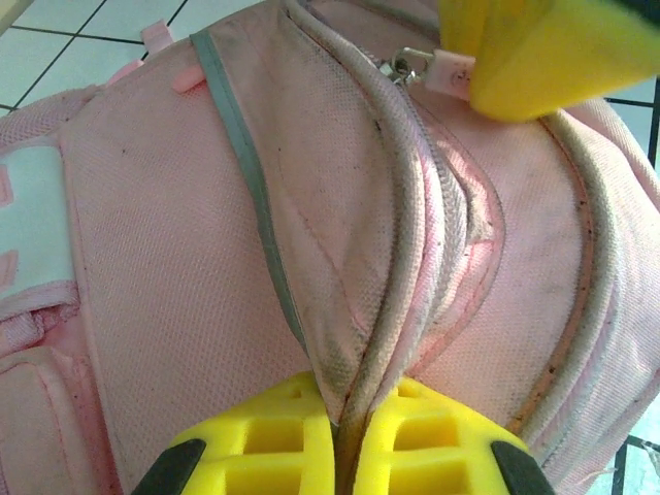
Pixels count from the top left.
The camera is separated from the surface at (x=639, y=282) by 91 mm.
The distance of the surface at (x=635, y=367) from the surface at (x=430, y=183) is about 66 mm.
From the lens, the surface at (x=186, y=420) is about 118 mm away.
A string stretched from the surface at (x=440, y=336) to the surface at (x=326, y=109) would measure 59 mm.
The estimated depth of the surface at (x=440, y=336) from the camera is 87 mm.
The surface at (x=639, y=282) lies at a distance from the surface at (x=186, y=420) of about 122 mm.
